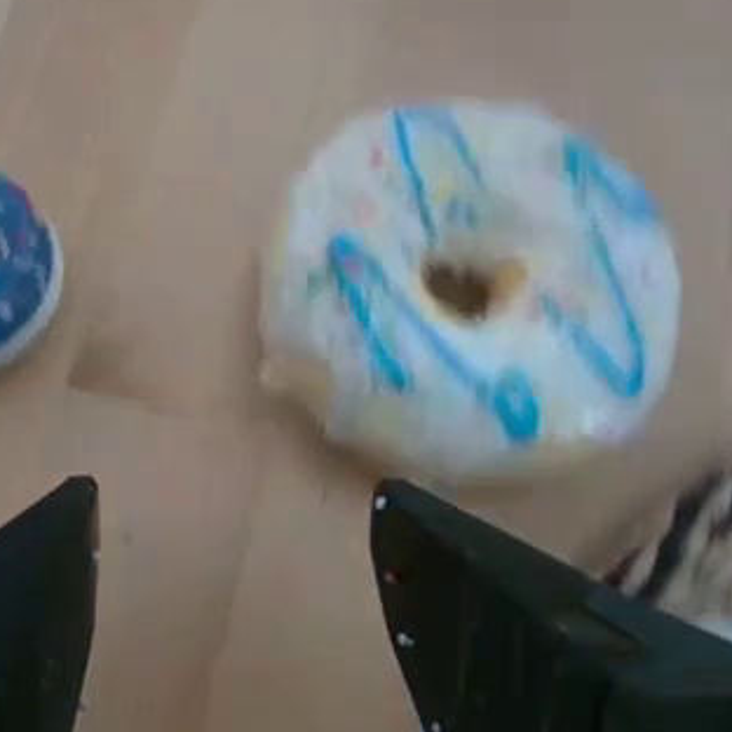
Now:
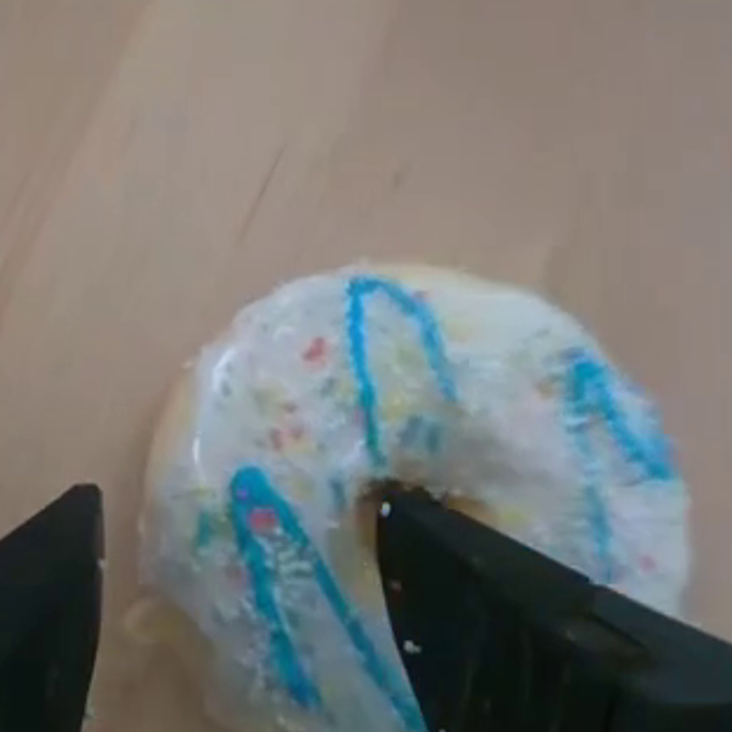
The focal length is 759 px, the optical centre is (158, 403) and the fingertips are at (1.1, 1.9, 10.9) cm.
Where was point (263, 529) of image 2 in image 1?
[355, 274]
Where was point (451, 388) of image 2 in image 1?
[478, 175]
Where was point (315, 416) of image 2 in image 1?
[382, 201]
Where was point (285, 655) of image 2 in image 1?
[383, 358]
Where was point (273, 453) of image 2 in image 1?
[355, 227]
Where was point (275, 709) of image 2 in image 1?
[381, 399]
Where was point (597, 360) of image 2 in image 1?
[586, 144]
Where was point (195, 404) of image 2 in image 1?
[294, 207]
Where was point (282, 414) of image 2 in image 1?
[358, 201]
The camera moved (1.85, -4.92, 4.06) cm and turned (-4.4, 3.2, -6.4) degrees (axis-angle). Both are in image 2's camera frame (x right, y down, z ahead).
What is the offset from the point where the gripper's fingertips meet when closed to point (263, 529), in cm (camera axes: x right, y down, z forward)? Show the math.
Match in image 1: (355, 274)
Lens distortion: small
Corrected for the turn = (355, 274) rotated by (4.4, -3.2, 6.4) degrees = (329, 236)
Disparity in y = 236 - 529 = -293 px
Pixels from centre = 236 - 403 = -167 px
Depth = (focal length · move down - pixels from centre · move ahead) / disparity = (759 · (-4.92) - (-167) · 4.06) / (-293) = (-3734.28 - (-678.02)) / (-293) = -3056.26 / (-293) = 10.4 cm
Right of the camera = (x - centre x) · depth / focal length = (263 - 158) · 10.4 / 759 = 1.4 cm
Down from the camera = (y - centre y) · depth / focal length = (529 - 403) · 10.4 / 759 = 1.7 cm
From the fingertips = (right, down, depth) - fingertips = (1.4, 1.7, 10.4) - (1.1, 1.9, 10.9) = (0.3, -0.2, -0.5) cm
Would closing now pinch that exact spot? yes
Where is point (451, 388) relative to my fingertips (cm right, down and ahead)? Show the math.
Match in image 1: (478, 175)
Lens distortion: small
Corrected for the turn = (478, 175) rotated by (4.4, -3.2, 6.4) degrees = (463, 151)
Disparity in y = 151 - 388 = -237 px
Pixels from centre = 151 - 403 = -252 px
Depth = (focal length · move down - pixels from centre · move ahead) / disparity = (759 · (-4.92) - (-252) · 4.06) / (-237) = (-3734.28 - (-1023.12)) / (-237) = -2711.16 / (-237) = 11.4 cm
Right of the camera = (x - centre x) · depth / focal length = (451 - 158) · 11.4 / 759 = 4.4 cm
Down from the camera = (y - centre y) · depth / focal length = (388 - 403) · 11.4 / 759 = -0.2 cm
From the fingertips = (right, down, depth) - fingertips = (4.4, -0.2, 11.4) - (1.1, 1.9, 10.9) = (3.3, -2.1, 0.5) cm
Would closing now pinch that exact spot? maybe
